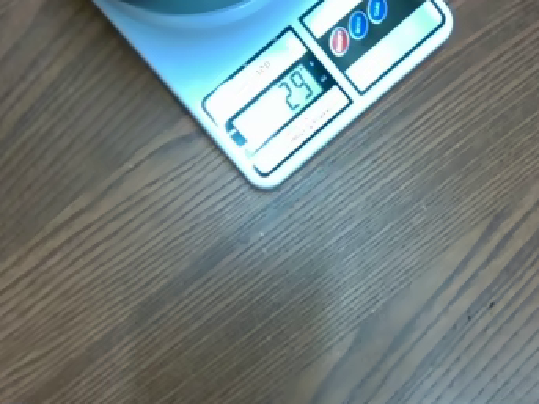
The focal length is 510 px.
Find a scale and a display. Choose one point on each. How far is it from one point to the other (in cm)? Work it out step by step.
Scale: pixel (277, 65), depth ≈ 28.6 cm
Display: pixel (297, 88), depth ≈ 28.8 cm
Difference across the image ≈ 1.7 cm
Depth difference = 28.8 − 28.6 = 0.2 cm
Distance = √(difference across the image² + depth difference²) = √(1.7² + 0.2²) = 1.7 cm
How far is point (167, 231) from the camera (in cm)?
30.3
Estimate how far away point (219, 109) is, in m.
0.285
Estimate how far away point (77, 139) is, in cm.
30.4
